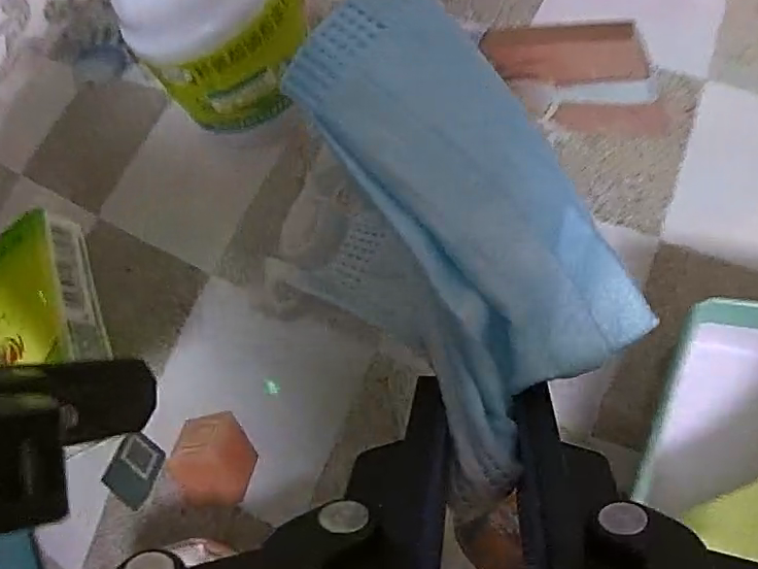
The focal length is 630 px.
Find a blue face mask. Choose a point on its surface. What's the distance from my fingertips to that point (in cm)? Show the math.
Where the fingertips would meet: pixel (477, 402), depth ~ 12.9 cm
Blue face mask: pixel (389, 67), depth ~ 11.0 cm
Forward = object depth - fingertip depth = 11.0 - 12.9 = -1.9 cm
Right of the fingertips ~ -1.6 cm
Down from the fingertips ~ -6.5 cm
Distance = sqrt(forward**2 + right**2 + down**2) = sqrt((-1.9)**2 + (-1.6)**2 + (-6.5)**2) = 7.0 cm
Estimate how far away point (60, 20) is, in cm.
28.8
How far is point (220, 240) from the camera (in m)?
0.207
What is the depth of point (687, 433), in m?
0.153
